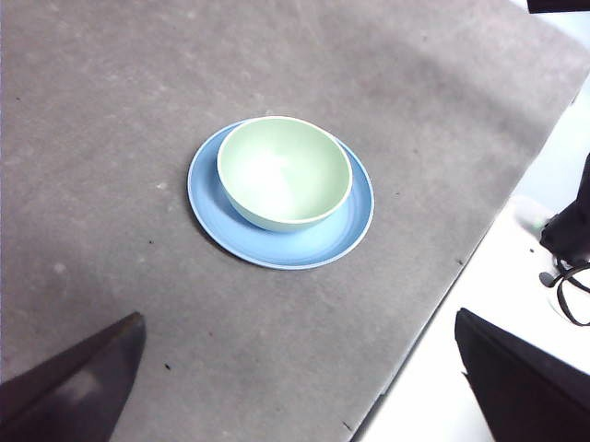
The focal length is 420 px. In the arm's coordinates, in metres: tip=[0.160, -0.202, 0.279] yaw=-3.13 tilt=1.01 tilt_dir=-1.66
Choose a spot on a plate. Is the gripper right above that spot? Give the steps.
Plate: at (316, 246)
Going straight down, the gripper lands: below the image
Offset right in the image ≈ 0.053 m
Offset up in the image ≈ 0.191 m
Image right, in the arm's axes = (cos(yaw), sin(yaw)) = (cos(-3.13), sin(-3.13)) = (-1.000, -0.012)
Image up, in the arm's axes = (-sin(yaw), cos(yaw)) = (0.012, -1.000)
Move = offset right * image right + offset up * image up = 0.053 * (-1.000, -0.012) + 0.191 * (0.012, -1.000) = (-0.051, -0.192) m
Goal = tip + move = (0.160, -0.202) + (-0.051, -0.192) = (0.109, -0.394) m
Distance to move = sqrt((-0.051)^2 + (-0.192)^2) = 0.199 m
Lined up (within 0.02 m)? 0.199 >= 0.02, so no
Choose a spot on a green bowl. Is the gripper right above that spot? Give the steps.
Green bowl: at (286, 172)
Going straight down, the gripper lands: below the image
Offset right in the image ≈ 0.019 m
Offset up in the image ≈ 0.287 m
Image right, in the arm's axes = (cos(yaw), sin(yaw)) = (cos(-3.13), sin(-3.13)) = (-1.000, -0.012)
Image up, in the arm's axes = (-sin(yaw), cos(yaw)) = (0.012, -1.000)
Move = offset right * image right + offset up * image up = 0.019 * (-1.000, -0.012) + 0.287 * (0.012, -1.000) = (-0.016, -0.287) m
Goal = tip + move = (0.160, -0.202) + (-0.016, -0.287) = (0.144, -0.489) m
Distance to move = sqrt((-0.016)^2 + (-0.287)^2) = 0.287 m
Lined up (within 0.02 m)? 0.287 >= 0.02, so no
